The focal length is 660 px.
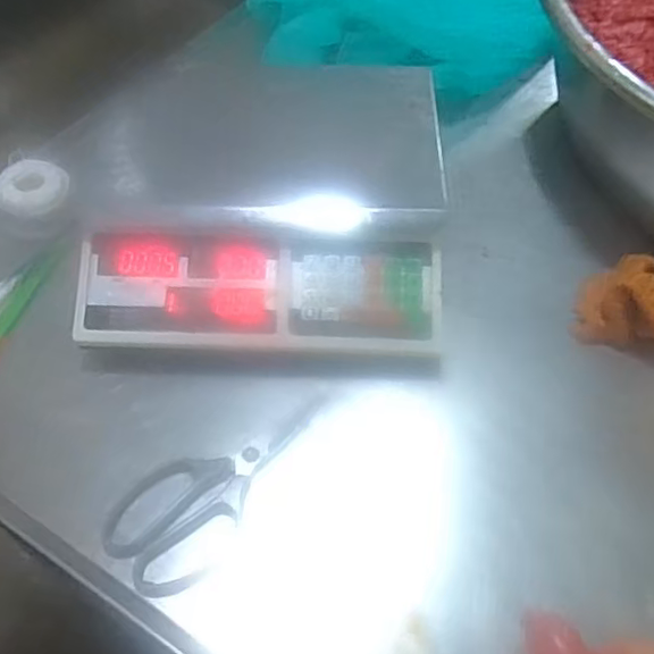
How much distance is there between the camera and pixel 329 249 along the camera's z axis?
0.574 m

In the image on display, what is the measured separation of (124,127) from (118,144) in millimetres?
16

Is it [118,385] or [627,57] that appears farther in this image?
[627,57]

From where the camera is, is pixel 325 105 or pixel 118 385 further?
pixel 325 105

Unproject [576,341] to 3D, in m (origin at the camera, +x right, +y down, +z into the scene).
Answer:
(0.227, 0.013, 0.598)

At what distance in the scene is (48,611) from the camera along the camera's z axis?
1.120 metres

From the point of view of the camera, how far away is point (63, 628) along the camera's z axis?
1.108 meters

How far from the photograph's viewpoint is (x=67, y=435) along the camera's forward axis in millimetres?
552

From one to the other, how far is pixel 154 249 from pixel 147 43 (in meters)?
1.593

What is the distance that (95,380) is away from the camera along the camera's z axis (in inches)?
22.35

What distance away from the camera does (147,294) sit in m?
0.573

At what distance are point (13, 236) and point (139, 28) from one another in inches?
60.41

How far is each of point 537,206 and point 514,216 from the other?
0.036 meters

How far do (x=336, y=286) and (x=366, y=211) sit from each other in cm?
7.2

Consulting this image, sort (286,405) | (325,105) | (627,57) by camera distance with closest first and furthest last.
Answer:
1. (286,405)
2. (325,105)
3. (627,57)

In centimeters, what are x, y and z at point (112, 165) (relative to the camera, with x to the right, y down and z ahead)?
(-19.5, -14.7, 60.1)

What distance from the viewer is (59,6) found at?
6.716 feet

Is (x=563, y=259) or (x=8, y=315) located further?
(x=563, y=259)

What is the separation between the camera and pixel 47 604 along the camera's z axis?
1.128m

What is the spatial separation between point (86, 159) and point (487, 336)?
406 mm

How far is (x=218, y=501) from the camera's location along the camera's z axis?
0.509 m

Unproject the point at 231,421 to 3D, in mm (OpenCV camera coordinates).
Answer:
(-81, 81, 557)

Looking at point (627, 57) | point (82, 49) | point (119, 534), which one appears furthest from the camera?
point (82, 49)
